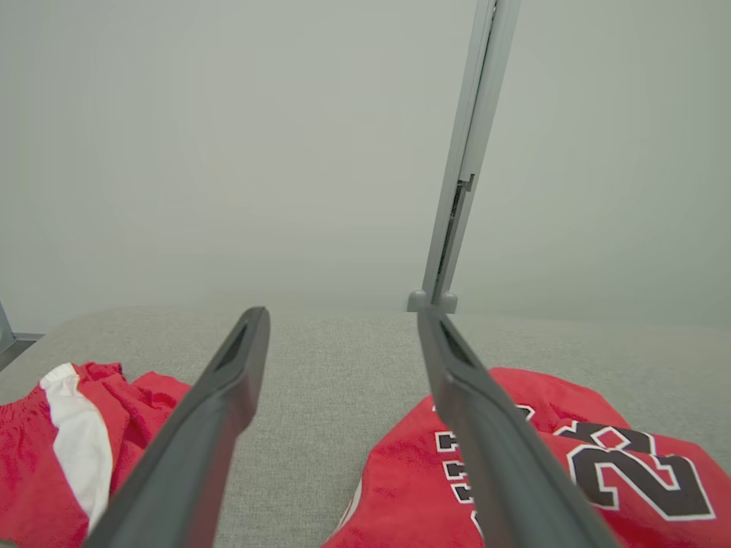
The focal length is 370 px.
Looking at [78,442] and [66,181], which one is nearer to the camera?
[78,442]

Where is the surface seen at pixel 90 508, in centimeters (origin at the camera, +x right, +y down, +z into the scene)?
(-15.6, 13.3, 19.4)

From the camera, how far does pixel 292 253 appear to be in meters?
0.79

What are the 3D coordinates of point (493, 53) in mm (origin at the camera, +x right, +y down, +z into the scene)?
(222, -384, 664)

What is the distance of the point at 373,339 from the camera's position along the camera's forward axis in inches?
17.10

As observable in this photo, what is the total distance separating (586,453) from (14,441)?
0.37 meters

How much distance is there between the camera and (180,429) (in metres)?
0.07

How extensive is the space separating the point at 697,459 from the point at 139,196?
0.86m

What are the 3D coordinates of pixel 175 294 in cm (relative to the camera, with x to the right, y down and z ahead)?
(-42.1, 4.5, 80.9)

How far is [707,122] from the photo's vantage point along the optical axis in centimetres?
73.9

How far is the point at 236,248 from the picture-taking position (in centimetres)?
77.7

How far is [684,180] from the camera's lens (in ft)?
2.58

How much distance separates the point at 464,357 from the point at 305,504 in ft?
0.70

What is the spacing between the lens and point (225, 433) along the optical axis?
0.07 metres

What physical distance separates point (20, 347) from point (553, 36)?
1.31 m

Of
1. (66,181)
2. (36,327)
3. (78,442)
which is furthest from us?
(36,327)

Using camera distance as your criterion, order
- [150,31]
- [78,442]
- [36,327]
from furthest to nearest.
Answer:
[36,327] > [150,31] > [78,442]

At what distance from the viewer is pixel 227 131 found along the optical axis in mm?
679

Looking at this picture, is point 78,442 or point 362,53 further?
point 362,53

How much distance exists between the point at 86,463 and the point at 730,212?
1187 millimetres

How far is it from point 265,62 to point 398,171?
0.991ft

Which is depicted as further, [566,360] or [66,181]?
[66,181]

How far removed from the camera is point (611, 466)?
8.68 inches
